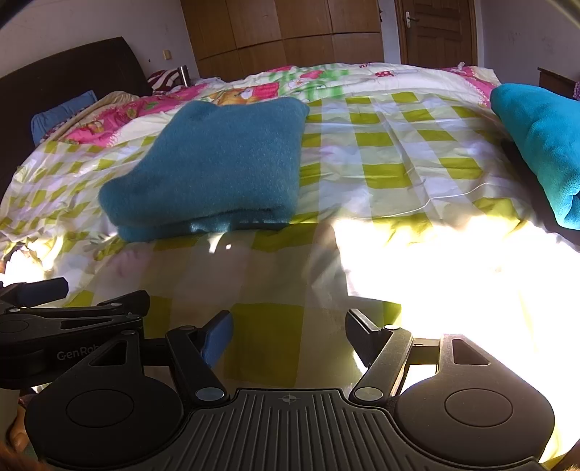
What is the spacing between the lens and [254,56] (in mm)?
1881

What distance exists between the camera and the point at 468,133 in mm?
348

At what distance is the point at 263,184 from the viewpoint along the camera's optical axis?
0.753 ft

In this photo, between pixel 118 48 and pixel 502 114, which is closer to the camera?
pixel 502 114

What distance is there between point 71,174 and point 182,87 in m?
1.050

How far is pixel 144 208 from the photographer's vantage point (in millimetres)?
231

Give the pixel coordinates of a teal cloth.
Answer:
[544,145]

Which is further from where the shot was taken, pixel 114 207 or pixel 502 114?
pixel 502 114

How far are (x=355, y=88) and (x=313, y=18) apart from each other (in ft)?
5.820

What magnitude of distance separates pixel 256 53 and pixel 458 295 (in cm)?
244.5

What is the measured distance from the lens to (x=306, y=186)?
300mm

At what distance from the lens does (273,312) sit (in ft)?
0.601

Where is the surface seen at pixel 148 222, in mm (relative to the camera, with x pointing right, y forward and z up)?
(-139, 238, 27)

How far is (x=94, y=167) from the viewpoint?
0.565m

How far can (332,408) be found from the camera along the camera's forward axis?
53 mm

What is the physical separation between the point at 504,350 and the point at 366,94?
0.605 meters

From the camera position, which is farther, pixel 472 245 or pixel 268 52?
pixel 268 52

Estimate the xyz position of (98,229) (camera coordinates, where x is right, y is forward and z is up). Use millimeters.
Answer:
(-276, 318, 30)
